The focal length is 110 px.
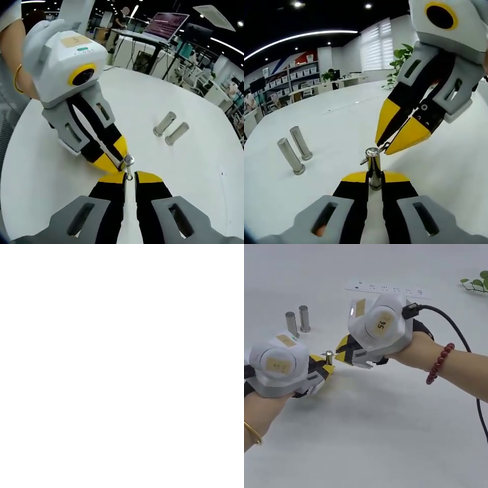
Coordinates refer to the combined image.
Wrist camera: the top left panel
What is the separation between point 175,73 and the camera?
199.5 centimetres

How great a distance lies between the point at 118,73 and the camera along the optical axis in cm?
39.3

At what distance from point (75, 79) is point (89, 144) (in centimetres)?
7.3

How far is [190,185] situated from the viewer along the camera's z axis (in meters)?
0.171

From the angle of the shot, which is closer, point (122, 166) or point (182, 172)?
point (122, 166)

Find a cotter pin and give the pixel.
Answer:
(126, 176)

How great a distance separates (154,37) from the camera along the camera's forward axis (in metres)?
0.467

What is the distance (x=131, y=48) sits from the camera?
4.853 ft

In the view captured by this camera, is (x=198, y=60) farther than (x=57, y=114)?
Yes

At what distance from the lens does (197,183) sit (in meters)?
0.175

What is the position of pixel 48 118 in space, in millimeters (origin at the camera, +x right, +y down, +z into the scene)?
(-78, -4, 94)

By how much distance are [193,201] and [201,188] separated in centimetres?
4.6

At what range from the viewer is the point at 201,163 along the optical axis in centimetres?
21.7

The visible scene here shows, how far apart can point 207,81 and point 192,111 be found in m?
3.414

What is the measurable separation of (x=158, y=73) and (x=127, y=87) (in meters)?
1.820

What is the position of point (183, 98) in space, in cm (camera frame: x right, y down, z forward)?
(27.8, -11.0, 42.5)

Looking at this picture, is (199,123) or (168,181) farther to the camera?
(199,123)

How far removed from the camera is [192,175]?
0.619 feet
